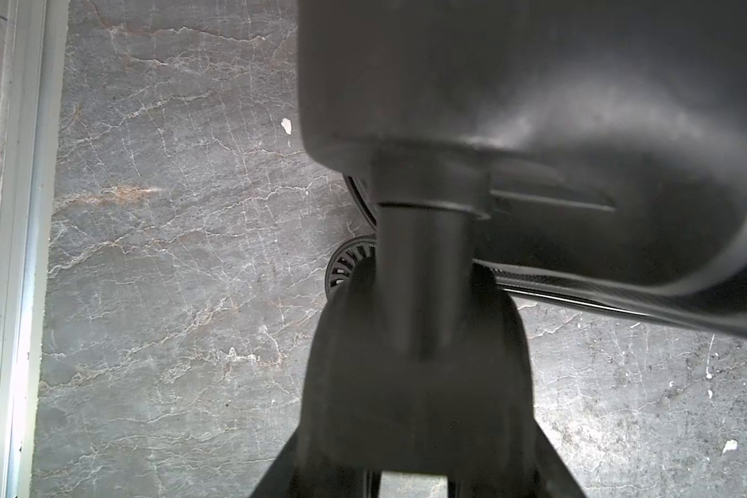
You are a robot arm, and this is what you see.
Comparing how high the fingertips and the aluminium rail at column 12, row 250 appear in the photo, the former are lower.
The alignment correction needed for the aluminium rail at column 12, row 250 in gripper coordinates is 28.7 cm left and 4.4 cm down.
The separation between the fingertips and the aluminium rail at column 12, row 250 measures 33.3 cm.
